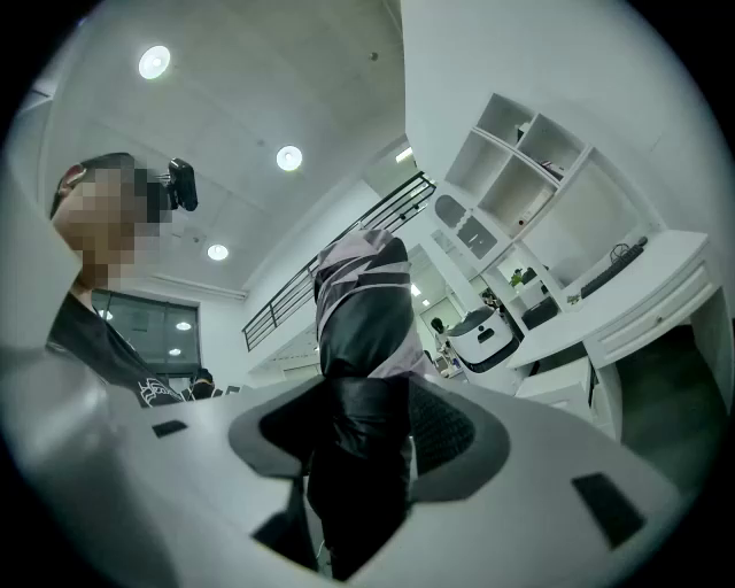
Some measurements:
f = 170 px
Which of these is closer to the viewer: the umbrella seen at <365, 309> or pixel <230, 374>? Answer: the umbrella seen at <365, 309>
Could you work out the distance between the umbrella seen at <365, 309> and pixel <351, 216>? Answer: approximately 3.81 m
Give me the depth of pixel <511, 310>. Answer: approximately 0.88 m
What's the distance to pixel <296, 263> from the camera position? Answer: approximately 3.91 m
